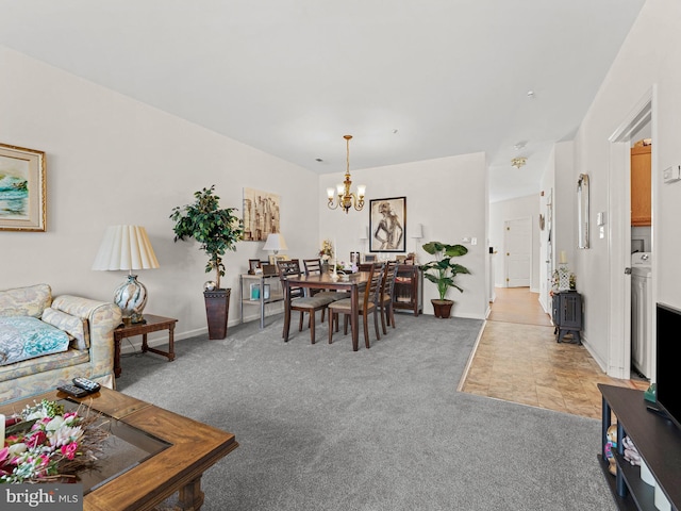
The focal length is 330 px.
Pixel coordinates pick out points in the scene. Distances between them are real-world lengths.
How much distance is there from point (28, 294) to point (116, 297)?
60 cm

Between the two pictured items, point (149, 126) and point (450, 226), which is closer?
point (149, 126)

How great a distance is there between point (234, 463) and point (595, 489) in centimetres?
166

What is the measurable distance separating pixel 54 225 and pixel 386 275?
3.40m

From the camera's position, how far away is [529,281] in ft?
31.5

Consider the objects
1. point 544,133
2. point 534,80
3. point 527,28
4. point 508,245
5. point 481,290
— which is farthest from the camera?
point 508,245

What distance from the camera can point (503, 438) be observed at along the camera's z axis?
187 cm

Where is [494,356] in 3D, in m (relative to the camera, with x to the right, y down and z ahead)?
(1.58, 1.03, 3.40)

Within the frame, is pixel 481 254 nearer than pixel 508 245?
Yes

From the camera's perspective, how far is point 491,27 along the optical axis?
236 cm

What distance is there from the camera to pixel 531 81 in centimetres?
309

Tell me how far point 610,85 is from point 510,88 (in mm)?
798

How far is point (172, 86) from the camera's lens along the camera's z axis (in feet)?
10.6

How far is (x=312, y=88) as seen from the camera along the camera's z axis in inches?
127

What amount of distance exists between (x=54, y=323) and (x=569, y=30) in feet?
14.3

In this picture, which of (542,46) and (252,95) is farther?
(252,95)

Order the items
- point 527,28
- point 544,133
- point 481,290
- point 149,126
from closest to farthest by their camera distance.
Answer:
point 527,28 → point 149,126 → point 544,133 → point 481,290

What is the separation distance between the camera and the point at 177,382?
8.75 ft

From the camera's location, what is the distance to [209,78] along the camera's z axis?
3.06m

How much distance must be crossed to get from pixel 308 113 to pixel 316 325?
2.73m

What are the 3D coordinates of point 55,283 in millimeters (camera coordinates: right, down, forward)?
(-2510, 249, 2924)

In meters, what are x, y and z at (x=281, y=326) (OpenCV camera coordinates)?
(-0.81, 0.97, 4.56)

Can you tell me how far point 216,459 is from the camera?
1.11 metres
